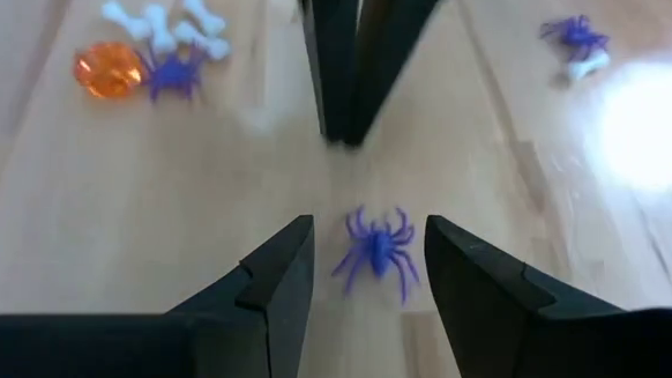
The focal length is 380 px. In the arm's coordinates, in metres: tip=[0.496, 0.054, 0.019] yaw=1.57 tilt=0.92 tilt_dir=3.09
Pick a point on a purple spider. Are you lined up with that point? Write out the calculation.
Purple spider: at (375, 246)
Spot straight below the gripper: (369, 258)
Offset right in the picture ≈ 0.002 m
Offset up in the picture ≈ 0.004 m
Picture right, in the arm's axes = (cos(yaw), sin(yaw)) = (cos(1.57), sin(1.57)) = (0.001, 1.000)
Picture up, in the arm's axes = (-sin(yaw), cos(yaw)) = (-1.000, 0.001)
Move = offset right * picture right + offset up * picture up = 0.002 * (0.001, 1.000) + 0.004 * (-1.000, 0.001) = (-0.004, 0.002) m
Goal = tip + move = (0.496, 0.054) + (-0.004, 0.002) = (0.492, 0.056) m
Length of the move = sqrt((-0.004)^2 + 0.002^2) = 0.004 m
Lined up (within 0.02 m)? 0.004 < 0.02, so yes
